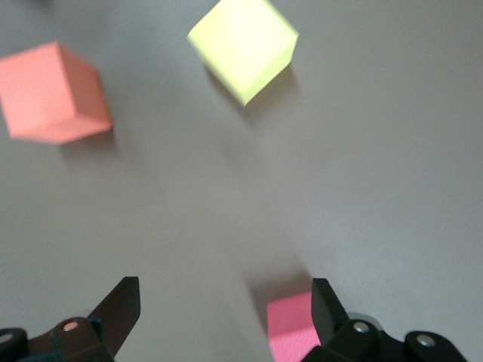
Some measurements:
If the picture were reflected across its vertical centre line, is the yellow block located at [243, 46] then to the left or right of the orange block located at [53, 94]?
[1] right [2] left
2
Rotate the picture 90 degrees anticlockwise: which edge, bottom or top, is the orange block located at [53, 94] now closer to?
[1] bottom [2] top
1
